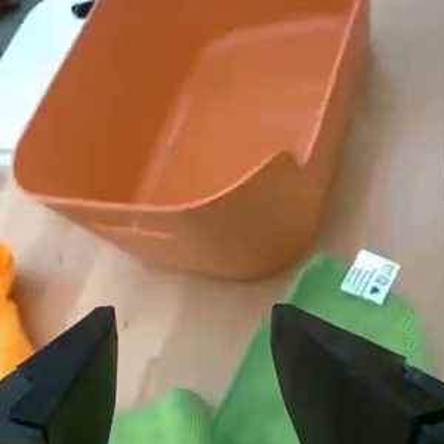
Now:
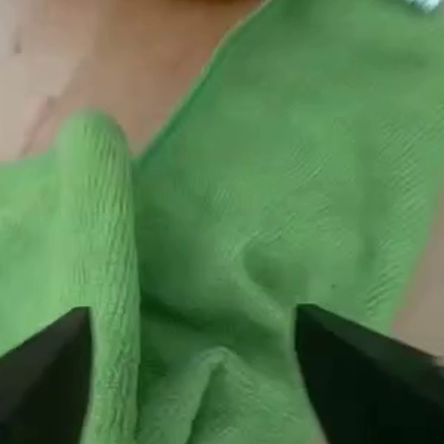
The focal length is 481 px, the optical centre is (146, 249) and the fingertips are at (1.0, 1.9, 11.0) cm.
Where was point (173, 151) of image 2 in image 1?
[236, 405]
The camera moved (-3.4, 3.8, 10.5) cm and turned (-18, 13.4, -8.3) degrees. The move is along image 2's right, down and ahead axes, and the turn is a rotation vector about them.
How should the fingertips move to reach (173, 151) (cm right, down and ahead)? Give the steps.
In image 1: (236, 405)
Lens distortion: small
Corrected for the turn = (236, 405) rotated by (18, -13.4, 8.3) degrees = (109, 250)
Shift in y = 250 - 151 = 99 px
Pixels from centre = 250 - 249 = 1 px
Depth = (focal length * move down - pixels from centre * move ahead) / shift = (481 * 3.8 - 1 * 10.5) / 99 = (1827.8 - 10.5) / 99 = 1817.3 / 99 = 18.4 cm
Right of the camera = (x - centre x) * depth / focal length = (173 - 146) * 18.4 / 481 = 1.0 cm
Down from the camera = (y - centre y) * depth / focal length = (151 - 249) * 18.4 / 481 = -3.7 cm
From the fingertips = (right, down, depth) - fingertips = (1.0, -3.7, 18.4) - (1.0, 1.9, 11.0) = (0.0, -5.6, 7.4) cm
Between the fingers? no
